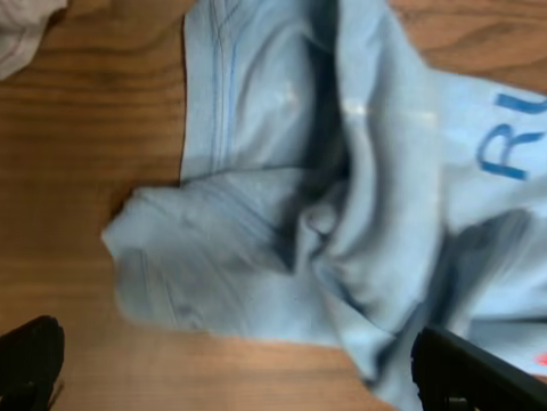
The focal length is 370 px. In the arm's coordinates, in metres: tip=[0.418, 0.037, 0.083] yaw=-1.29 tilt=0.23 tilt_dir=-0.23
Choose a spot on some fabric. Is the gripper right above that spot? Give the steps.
Fabric: pixel (374, 215)
Spot straight below the gripper: (219, 237)
Error right in the image: about 0.055 m
Error up in the image: about 0.020 m
Image right, in the arm's axes = (cos(yaw), sin(yaw)) = (cos(-1.29), sin(-1.29)) = (0.277, -0.961)
Image up, in the arm's axes = (-sin(yaw), cos(yaw)) = (0.961, 0.277)
Move = error right * image right + error up * image up = 0.055 * (0.277, -0.961) + 0.020 * (0.961, 0.277) = (0.034, -0.047) m
Goal = tip + move = (0.418, 0.037) + (0.034, -0.047) = (0.452, -0.010) m
Length of the move = sqrt(0.034^2 + (-0.047)^2) = 0.058 m
Lined up (within 0.02 m)? 0.058 >= 0.02, so no
